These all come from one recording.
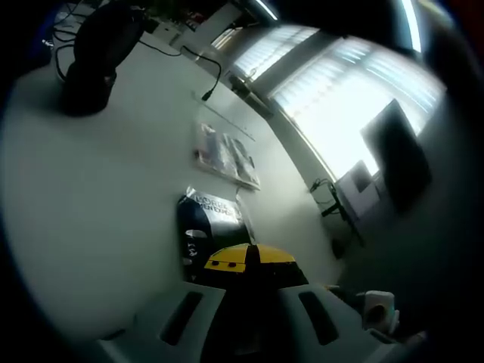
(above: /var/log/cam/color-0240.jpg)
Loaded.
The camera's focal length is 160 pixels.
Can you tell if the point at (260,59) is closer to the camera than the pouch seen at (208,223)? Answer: no
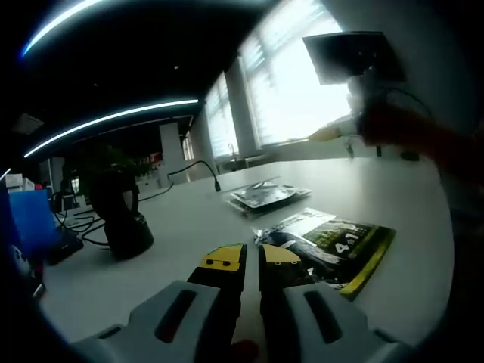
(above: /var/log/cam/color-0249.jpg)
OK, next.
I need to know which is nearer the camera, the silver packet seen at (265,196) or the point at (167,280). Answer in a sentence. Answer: Of the silver packet seen at (265,196) and the point at (167,280), the shallower in depth is the point at (167,280).
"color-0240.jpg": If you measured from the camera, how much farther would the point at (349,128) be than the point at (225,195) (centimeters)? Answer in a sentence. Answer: The extra depth of the point at (349,128) over the point at (225,195) is 99.0 cm.
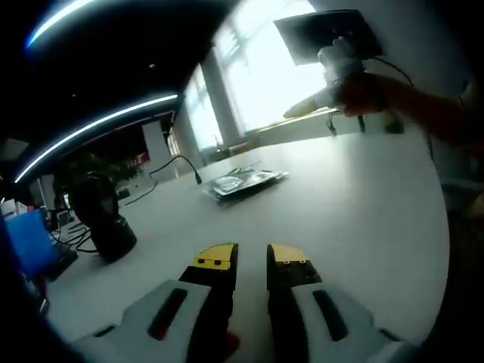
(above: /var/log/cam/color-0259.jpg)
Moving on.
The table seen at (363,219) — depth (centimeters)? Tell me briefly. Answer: The depth of the table seen at (363,219) is 12.9 cm.
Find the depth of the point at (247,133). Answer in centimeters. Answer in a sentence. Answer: From where the picture was taken, the point at (247,133) is about 212.0 cm away.
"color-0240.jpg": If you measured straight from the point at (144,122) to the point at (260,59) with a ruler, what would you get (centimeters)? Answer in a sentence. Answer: The point at (260,59) lies at a distance from the point at (144,122) of about 343.5 cm.
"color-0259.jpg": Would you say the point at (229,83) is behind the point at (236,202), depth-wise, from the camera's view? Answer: yes
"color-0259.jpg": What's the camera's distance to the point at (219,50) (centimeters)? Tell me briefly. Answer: The point at (219,50) is at a depth of 184.7 cm.
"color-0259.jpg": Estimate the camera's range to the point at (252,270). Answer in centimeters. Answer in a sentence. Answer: The camera is separated from the point at (252,270) by 12.8 cm.
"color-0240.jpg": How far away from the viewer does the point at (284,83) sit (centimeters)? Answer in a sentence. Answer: From the lens, the point at (284,83) is about 201.9 cm away.
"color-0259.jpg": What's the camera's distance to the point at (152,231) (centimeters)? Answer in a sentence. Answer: The camera is separated from the point at (152,231) by 30.1 cm.
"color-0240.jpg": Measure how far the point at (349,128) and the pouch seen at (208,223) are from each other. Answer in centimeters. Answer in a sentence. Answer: In the real scene, the point at (349,128) and the pouch seen at (208,223) are separated by 156.9 cm, point to point.
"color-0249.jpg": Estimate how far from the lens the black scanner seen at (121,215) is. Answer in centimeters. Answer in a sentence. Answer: From where the picture was taken, the black scanner seen at (121,215) is about 17.5 cm away.
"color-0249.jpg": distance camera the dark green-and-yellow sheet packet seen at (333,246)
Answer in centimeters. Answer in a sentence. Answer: The distance between the camera and the dark green-and-yellow sheet packet seen at (333,246) comes out to 14.0 cm.
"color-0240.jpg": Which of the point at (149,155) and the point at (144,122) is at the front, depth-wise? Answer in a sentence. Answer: Out of the point at (149,155) and the point at (144,122), closest to the camera is the point at (149,155).
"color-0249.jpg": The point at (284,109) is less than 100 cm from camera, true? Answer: no
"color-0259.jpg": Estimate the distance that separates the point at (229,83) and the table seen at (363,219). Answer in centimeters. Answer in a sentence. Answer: The distance from the point at (229,83) to the table seen at (363,219) is 235.9 cm.
